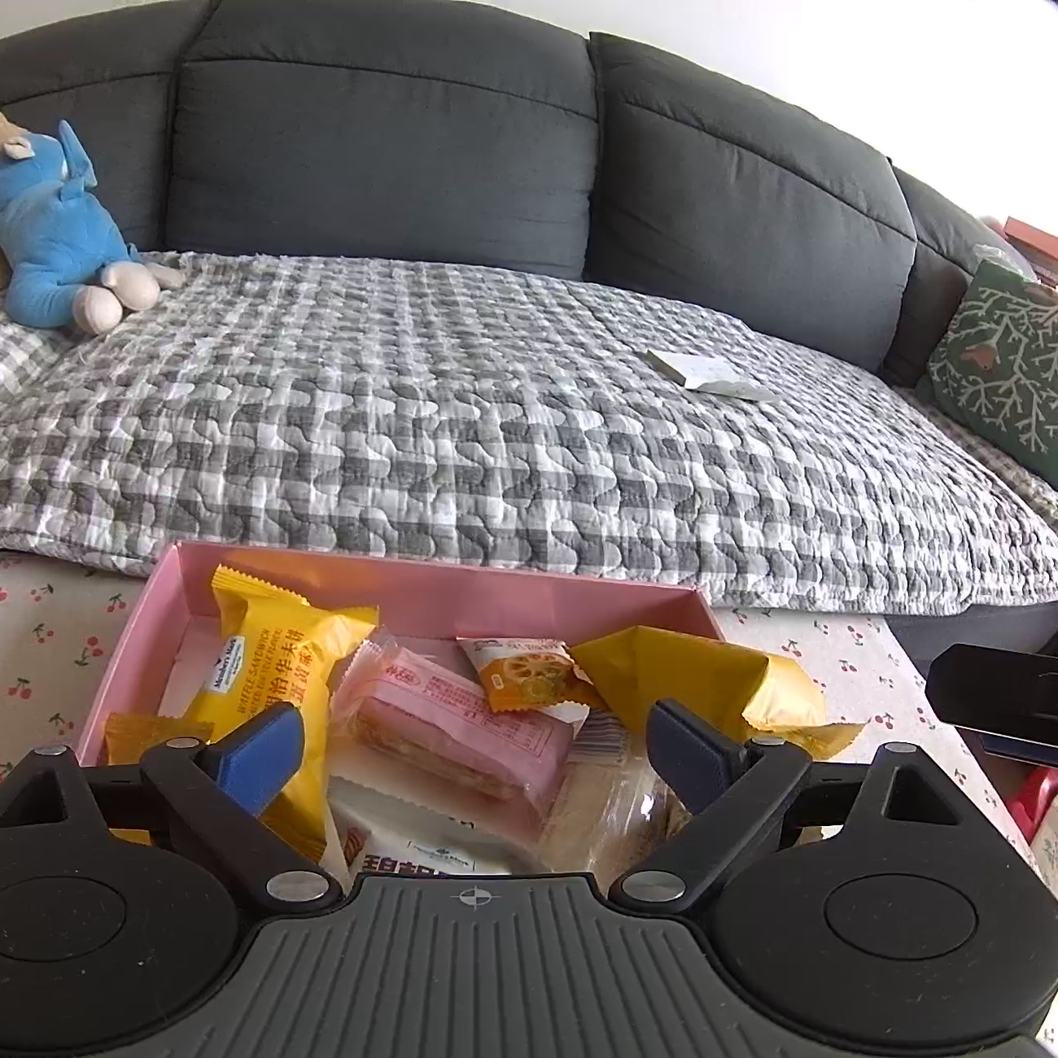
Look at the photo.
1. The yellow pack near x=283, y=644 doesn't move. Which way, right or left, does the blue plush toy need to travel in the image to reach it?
right
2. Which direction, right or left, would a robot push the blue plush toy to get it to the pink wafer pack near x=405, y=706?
right
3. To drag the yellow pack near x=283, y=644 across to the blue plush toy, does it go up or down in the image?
up
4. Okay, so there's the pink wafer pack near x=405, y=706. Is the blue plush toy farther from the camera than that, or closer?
farther
